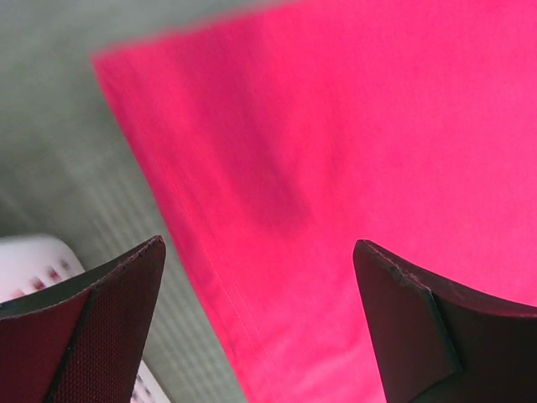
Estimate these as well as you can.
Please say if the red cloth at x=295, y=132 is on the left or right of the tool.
right
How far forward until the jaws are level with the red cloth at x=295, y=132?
about 6.2 cm
